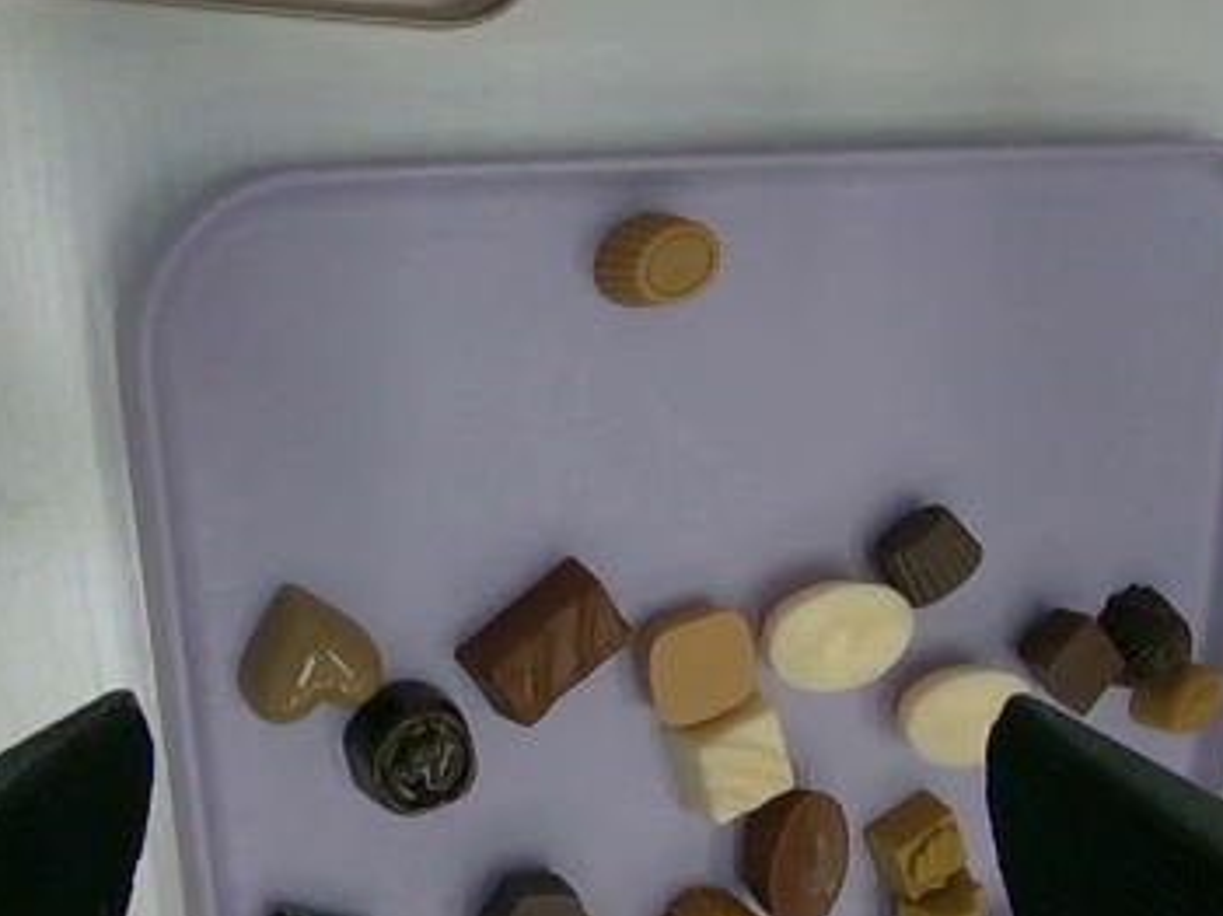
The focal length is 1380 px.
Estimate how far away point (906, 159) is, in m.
0.320
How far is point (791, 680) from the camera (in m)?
0.331
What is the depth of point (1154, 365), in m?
0.377
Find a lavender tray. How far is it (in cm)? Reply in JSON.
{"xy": [386, 379], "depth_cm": 28.5}
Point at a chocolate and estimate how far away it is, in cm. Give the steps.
Position in the image: (543, 638)
Edge pixels: (483, 695), (606, 592)
Apparent size = sqrt((606 - 483)^2 + (695 - 592)^2) = 160 px
Real size ≈ 3.5 cm
Distance = focal length * real size / apparent size = 1380 * 3.5 / 160 = 30.2 cm
